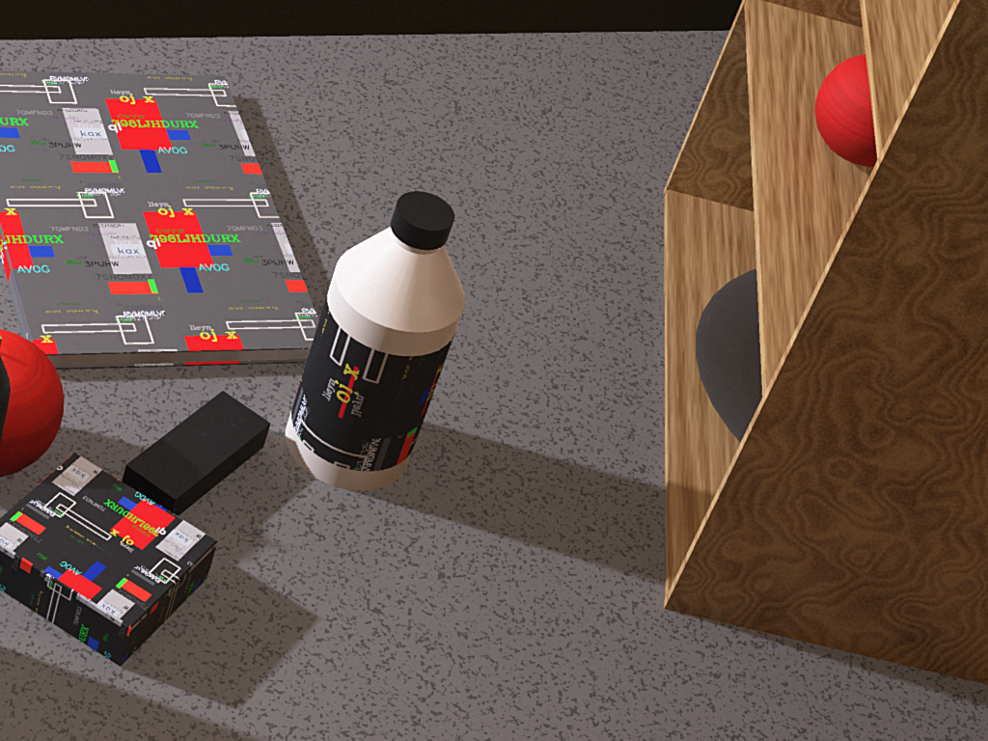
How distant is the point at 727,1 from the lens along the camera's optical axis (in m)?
2.207

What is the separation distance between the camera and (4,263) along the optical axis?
4.419 feet

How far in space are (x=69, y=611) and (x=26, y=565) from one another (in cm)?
3.0

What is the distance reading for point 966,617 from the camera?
1.291 meters

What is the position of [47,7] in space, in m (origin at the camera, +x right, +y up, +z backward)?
(-0.351, 0.286, -1.919)

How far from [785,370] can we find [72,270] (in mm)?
411

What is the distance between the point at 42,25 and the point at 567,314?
26.17 inches

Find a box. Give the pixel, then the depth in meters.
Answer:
(99, 558), 1.175 meters

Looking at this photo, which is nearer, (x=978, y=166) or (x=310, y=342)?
(x=978, y=166)

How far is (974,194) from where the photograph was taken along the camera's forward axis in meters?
1.108

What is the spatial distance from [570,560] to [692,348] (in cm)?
20.4

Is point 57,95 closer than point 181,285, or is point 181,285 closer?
point 181,285

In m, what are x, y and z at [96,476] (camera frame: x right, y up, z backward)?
(-0.198, -0.053, -1.213)

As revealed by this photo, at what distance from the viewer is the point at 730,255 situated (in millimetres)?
1535

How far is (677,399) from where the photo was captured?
1.418 m

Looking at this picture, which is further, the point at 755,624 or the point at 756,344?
the point at 756,344

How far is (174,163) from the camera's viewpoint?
1.438 metres

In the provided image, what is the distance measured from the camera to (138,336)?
1.322 meters
